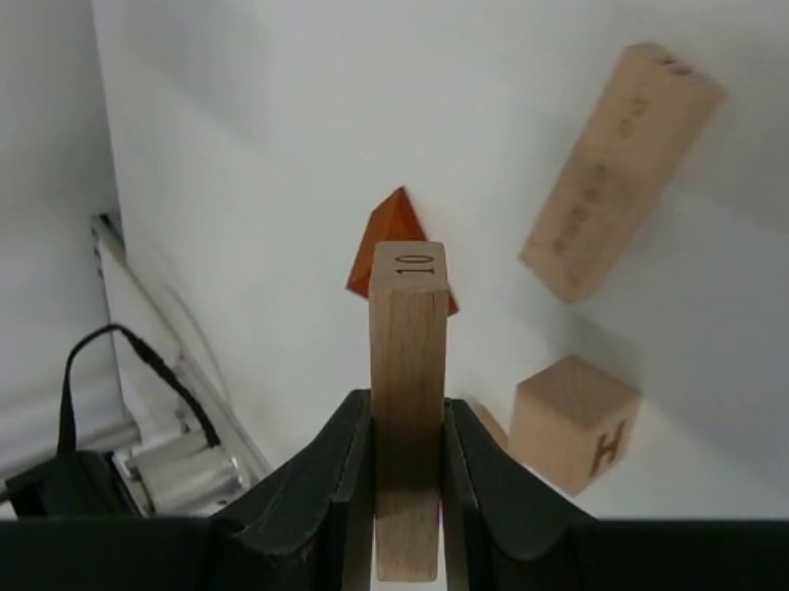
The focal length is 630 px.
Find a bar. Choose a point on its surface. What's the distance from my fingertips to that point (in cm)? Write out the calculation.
Where the fingertips would meet: pixel (405, 407), depth: about 14.9 cm
Bar: pixel (409, 326), depth: about 11.6 cm
Forward = object depth - fingertip depth = 11.6 - 14.9 = -3.3 cm
Right of the fingertips: about 0.1 cm
Down from the fingertips: about -2.0 cm
Distance = sqrt(forward^2 + right^2 + down^2) = sqrt((-3.3)^2 + 0.1^2 + (-2.0)^2) = 3.9 cm
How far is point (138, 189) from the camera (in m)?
0.55
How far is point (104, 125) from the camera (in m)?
0.67
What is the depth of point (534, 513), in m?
0.08
